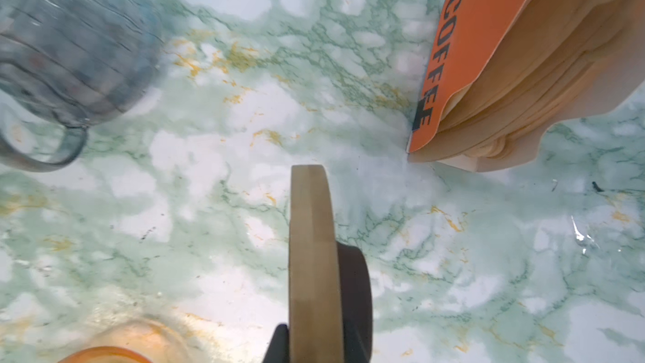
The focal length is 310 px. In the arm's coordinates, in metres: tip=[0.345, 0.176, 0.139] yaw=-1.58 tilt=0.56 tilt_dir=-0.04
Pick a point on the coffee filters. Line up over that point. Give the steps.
Coffee filters: pixel (587, 39)
Where the gripper would land: (307, 339)
Gap right in the image ≈ 0.123 m
Gap up in the image ≈ 0.104 m
Image right, in the arm's axes = (cos(yaw), sin(yaw)) = (cos(-1.58), sin(-1.58)) = (-0.009, -1.000)
Image up, in the arm's axes = (-sin(yaw), cos(yaw)) = (1.000, -0.009)
Move = gap right × image right + gap up × image up = 0.123 × (-0.009, -1.000) + 0.104 × (1.000, -0.009) = (0.103, -0.124) m
Goal = tip + move = (0.345, 0.176) + (0.103, -0.124) = (0.448, 0.052) m
Length of the move = √(0.103² + (-0.124)²) = 0.161 m
Lined up to begin with (within 0.02 m)? 0.161 ≥ 0.02, so no
